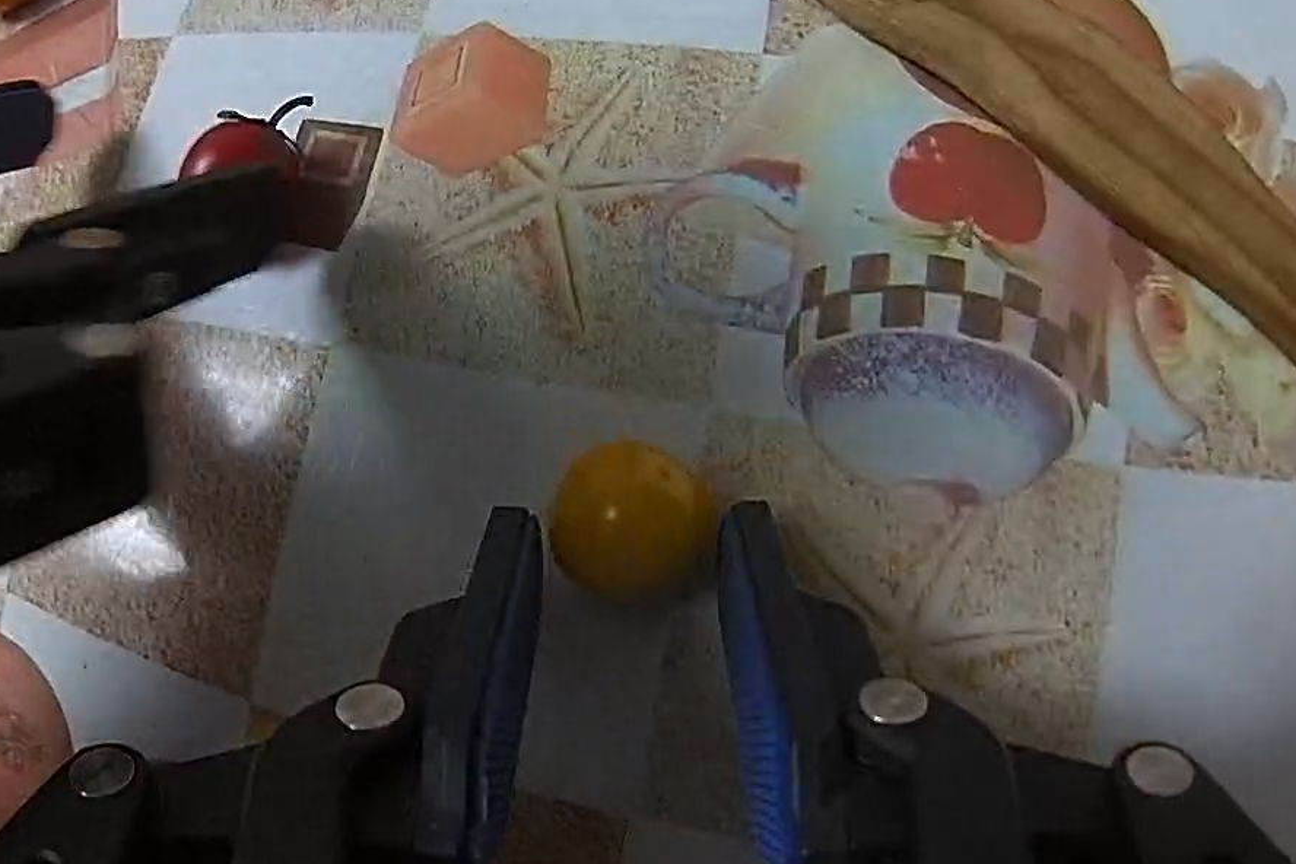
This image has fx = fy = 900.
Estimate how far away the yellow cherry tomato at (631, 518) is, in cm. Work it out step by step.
True span ≈ 2.2 cm
Edge pixels: (606, 596), (655, 449)
Span in the image = sqrt((655 - 606)^2 + (596 - 449)^2) = 155 px
Distance = focal length * true span / span in the image = 900 * 2.2 / 155 = 12.8 cm
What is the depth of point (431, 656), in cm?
8.4
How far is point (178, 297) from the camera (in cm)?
11.5
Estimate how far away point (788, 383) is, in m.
0.14
